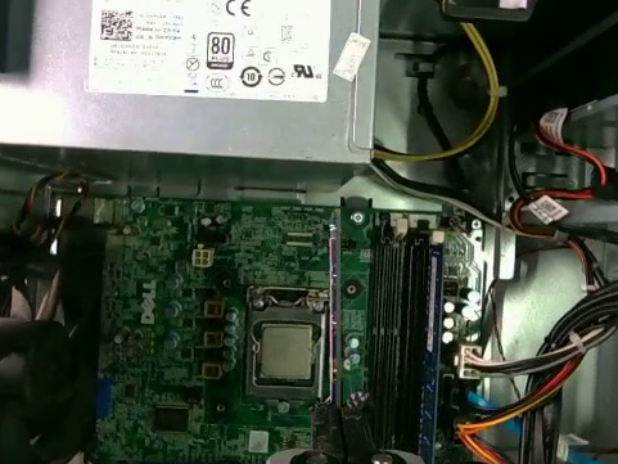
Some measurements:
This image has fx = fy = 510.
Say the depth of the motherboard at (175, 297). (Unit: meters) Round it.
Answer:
0.31
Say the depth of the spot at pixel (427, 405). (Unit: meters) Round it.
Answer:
0.29
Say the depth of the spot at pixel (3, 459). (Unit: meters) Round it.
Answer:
0.17
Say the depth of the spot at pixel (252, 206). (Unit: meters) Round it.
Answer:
0.31
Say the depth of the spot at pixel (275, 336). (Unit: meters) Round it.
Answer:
0.30
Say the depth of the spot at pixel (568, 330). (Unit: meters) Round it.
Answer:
0.26
